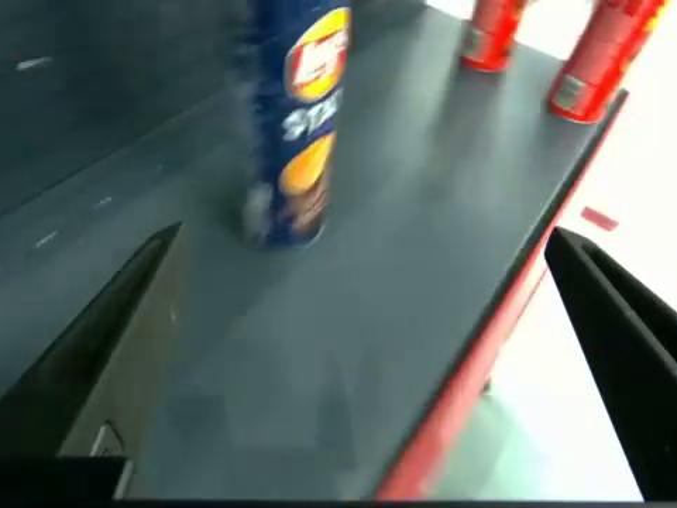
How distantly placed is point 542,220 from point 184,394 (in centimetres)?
33.5

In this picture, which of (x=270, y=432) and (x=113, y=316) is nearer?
(x=113, y=316)

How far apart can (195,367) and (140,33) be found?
24.0cm

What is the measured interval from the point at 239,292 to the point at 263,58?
17.2 centimetres

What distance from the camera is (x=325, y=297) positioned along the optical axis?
13.87 inches

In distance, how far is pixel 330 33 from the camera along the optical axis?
24.6 centimetres

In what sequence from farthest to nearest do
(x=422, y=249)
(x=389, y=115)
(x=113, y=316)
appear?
1. (x=389, y=115)
2. (x=422, y=249)
3. (x=113, y=316)

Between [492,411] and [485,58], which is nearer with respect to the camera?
[485,58]

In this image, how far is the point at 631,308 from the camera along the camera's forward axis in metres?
0.095

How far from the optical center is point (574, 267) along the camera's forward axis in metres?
0.113

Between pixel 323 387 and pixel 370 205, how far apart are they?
17.7 cm

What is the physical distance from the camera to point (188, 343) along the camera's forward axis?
321mm

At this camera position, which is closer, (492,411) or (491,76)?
(491,76)

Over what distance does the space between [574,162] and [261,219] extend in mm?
332

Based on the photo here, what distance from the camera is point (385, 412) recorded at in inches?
11.71

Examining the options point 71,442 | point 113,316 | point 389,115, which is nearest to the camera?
point 71,442

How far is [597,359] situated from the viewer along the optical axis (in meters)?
0.103

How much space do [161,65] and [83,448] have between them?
0.351 m

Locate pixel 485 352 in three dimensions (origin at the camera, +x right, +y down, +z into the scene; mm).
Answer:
(110, 73, 343)

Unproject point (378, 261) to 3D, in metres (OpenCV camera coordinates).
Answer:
(0.033, 0.006, 0.376)

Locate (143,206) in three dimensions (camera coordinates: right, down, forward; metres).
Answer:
(-0.168, -0.041, 0.396)

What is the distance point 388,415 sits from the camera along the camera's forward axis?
0.297 metres

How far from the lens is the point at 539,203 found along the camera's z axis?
1.414 ft
